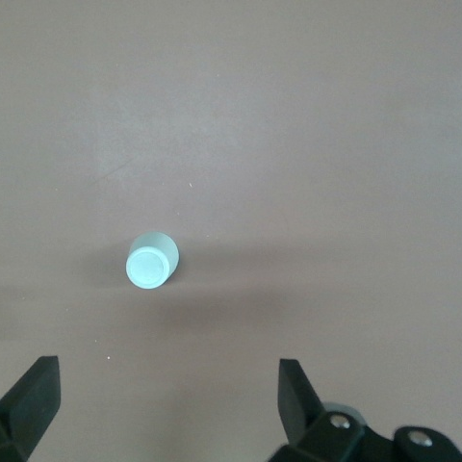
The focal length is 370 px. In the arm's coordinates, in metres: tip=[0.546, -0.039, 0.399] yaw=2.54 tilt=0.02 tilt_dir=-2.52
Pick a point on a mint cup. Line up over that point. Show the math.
Mint cup: pixel (152, 263)
Spot straight below the gripper: (186, 246)
Error right in the image: about -0.043 m
Error up in the image: about -0.010 m
Image right, in the arm's axes = (cos(yaw), sin(yaw)) = (cos(2.54), sin(2.54)) = (-0.824, 0.566)
Image up, in the arm's axes = (-sin(yaw), cos(yaw)) = (-0.566, -0.824)
Move = error right * image right + error up * image up = -0.043 * (-0.824, 0.566) + (-0.010) * (-0.566, -0.824) = (0.041, -0.016) m
Goal = tip + move = (0.546, -0.039) + (0.041, -0.016) = (0.587, -0.055) m
Length of the move = sqrt(0.041^2 + (-0.016)^2) = 0.044 m
Lined up already (within 0.02 m)? 0.044 >= 0.02, so no
